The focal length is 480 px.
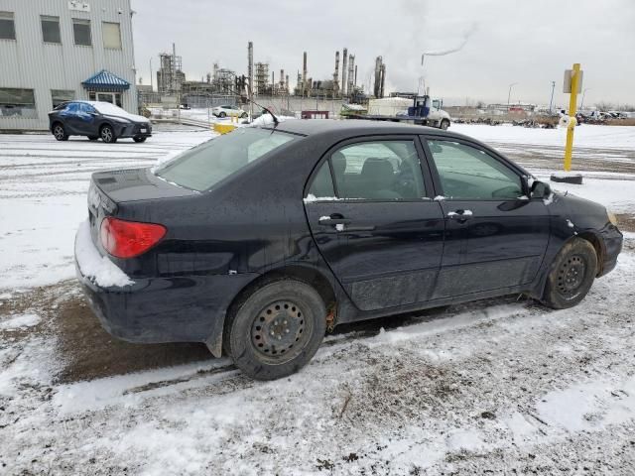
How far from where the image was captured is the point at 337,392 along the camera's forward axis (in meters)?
2.85

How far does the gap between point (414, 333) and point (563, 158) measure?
16.7 metres

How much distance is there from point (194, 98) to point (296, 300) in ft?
226

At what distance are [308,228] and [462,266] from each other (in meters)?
1.29

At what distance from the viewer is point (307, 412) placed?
2656 mm

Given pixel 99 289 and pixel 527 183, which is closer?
pixel 99 289

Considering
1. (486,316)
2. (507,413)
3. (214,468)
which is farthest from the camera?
(486,316)

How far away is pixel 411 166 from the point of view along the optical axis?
11.0ft

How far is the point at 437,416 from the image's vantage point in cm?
266

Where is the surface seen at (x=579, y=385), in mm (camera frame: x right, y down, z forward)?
(1640, 921, 2988)

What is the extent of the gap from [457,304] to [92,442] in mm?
3002

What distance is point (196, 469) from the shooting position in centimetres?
220

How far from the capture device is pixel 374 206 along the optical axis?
3068mm

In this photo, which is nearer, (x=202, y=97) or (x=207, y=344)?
(x=207, y=344)

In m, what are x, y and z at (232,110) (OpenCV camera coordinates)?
(-8.78, -13.19, 49.47)

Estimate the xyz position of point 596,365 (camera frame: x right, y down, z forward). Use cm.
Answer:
(189, 86, 324)

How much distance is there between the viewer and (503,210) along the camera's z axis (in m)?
3.57

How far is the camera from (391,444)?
7.92ft

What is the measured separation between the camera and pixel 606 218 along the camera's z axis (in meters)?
4.27

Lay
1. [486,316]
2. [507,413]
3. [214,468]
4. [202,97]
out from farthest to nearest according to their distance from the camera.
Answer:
[202,97], [486,316], [507,413], [214,468]

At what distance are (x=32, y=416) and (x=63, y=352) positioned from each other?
691 millimetres

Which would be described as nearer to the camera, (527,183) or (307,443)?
(307,443)

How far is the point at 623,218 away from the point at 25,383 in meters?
8.22
